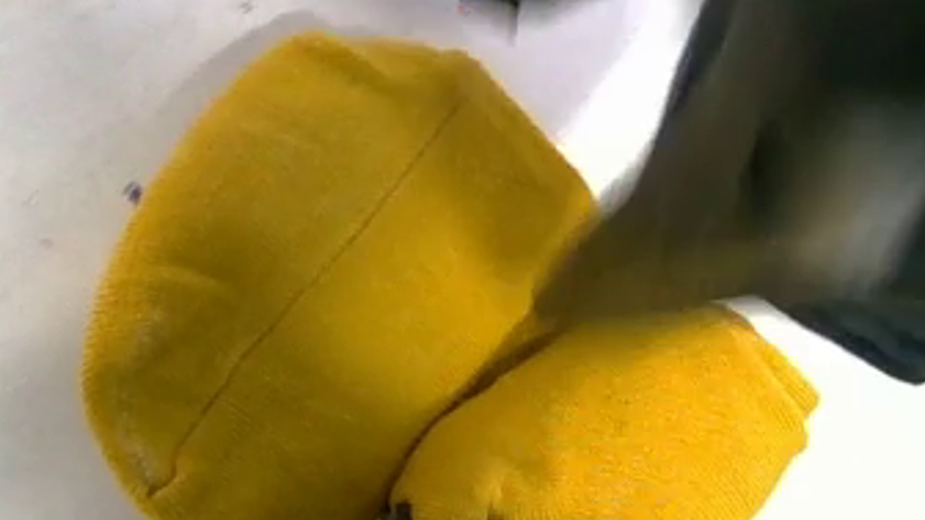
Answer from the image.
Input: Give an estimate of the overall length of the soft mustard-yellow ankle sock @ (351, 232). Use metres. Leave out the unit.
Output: 0.074
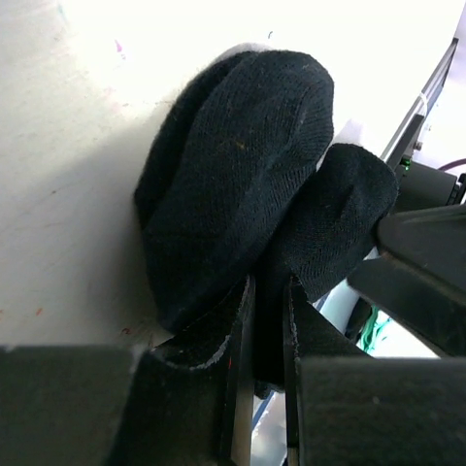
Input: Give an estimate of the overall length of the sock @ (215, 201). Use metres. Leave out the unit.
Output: 0.071
